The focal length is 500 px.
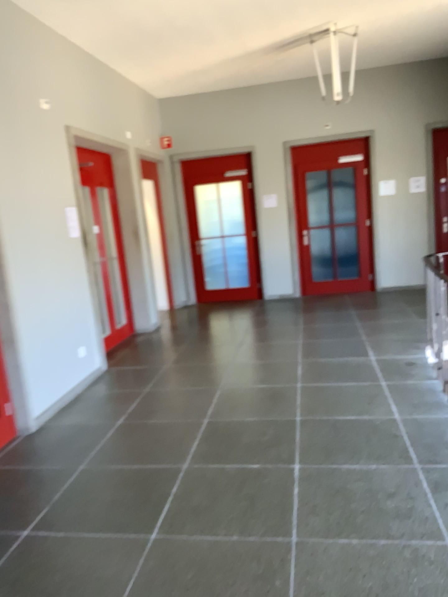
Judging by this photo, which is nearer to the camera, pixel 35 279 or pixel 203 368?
pixel 35 279

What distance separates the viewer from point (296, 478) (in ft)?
9.30

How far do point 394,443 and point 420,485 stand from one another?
47 cm

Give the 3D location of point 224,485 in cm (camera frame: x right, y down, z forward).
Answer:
(1, 109, 283)

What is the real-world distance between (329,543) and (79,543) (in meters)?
1.19

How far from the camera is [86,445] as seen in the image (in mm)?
3494

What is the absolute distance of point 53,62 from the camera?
15.7 feet

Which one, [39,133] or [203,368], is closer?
[39,133]

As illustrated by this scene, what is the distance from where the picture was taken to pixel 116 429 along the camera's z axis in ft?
12.2

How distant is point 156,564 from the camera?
88.7 inches

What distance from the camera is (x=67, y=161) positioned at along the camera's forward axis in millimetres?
4918

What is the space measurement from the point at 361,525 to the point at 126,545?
1127 millimetres

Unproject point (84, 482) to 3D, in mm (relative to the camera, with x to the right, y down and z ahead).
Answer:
(-830, 1141, 3004)

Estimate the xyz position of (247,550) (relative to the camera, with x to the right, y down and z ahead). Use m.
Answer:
(0.11, 1.18, 2.29)

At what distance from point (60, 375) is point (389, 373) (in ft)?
9.37

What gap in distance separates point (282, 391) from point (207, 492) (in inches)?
59.6

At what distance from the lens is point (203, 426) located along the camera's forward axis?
11.9ft

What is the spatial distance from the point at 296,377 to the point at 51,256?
241cm

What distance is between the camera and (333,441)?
323 centimetres

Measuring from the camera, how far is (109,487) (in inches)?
115
